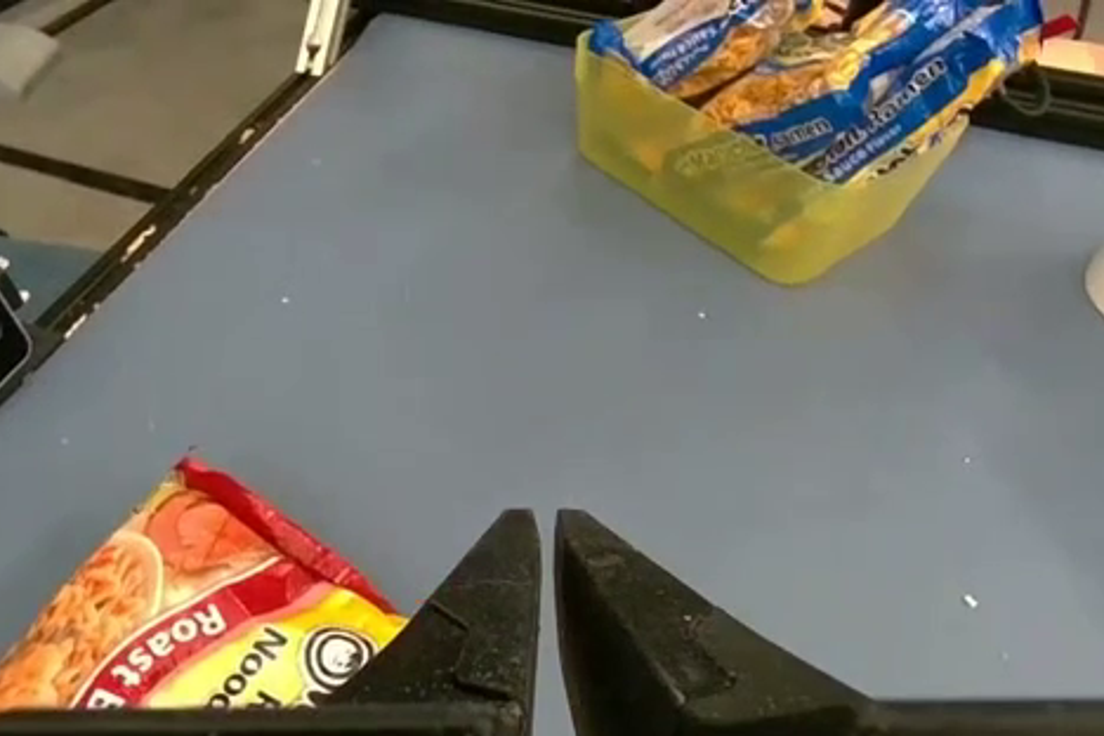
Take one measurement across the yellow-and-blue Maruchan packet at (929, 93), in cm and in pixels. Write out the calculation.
Real size ≈ 3.1 cm
Edge pixels: (908, 67), (954, 124)
Size in the image = √((954 - 908)² + (124 - 67)²) = 73 px
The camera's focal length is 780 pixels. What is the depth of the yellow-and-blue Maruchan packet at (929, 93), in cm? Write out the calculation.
Depth = focal length × real size / size in the image = 780 × 3.1 / 73 = 33.1 cm
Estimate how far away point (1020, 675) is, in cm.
26.8
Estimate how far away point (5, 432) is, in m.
0.312
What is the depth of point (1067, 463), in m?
0.333
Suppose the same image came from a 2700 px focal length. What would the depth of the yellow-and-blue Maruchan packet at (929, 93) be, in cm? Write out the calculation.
Depth = focal length × real size / size in the image = 2700 × 3.1 / 73 = 114.7 cm
